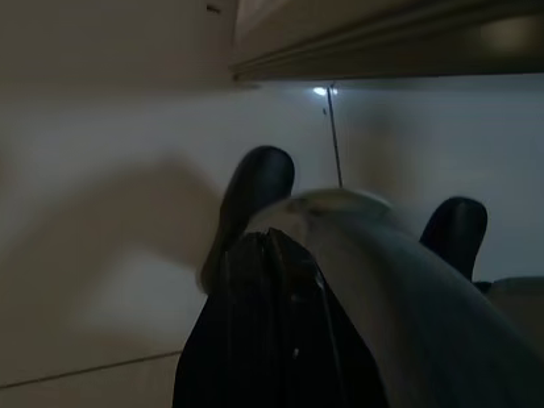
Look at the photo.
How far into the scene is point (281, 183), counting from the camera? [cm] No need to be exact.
64 centimetres
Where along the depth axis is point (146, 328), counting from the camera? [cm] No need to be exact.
66 centimetres
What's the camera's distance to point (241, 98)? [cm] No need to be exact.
63 centimetres
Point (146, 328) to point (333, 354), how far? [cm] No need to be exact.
62 centimetres
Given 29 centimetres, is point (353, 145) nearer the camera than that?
no
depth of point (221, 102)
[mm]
622 millimetres
